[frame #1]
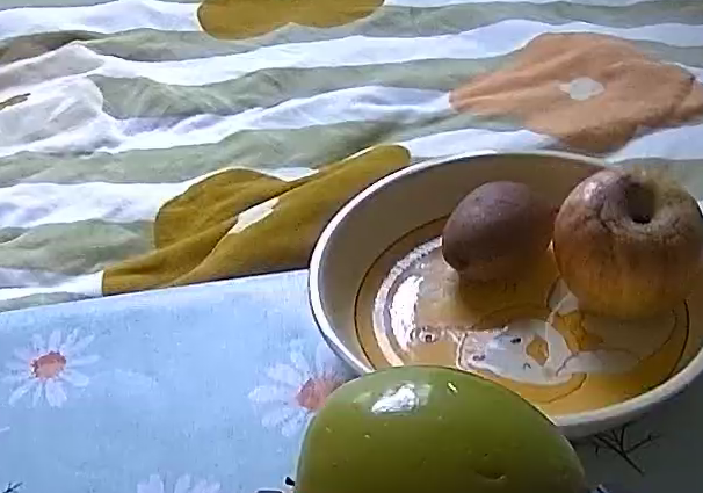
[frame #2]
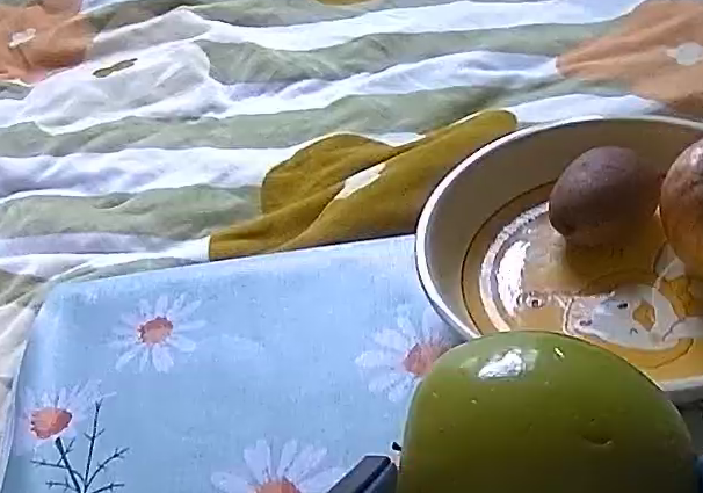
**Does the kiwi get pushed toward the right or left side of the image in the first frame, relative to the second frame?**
left

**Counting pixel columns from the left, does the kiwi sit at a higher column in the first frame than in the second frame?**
no

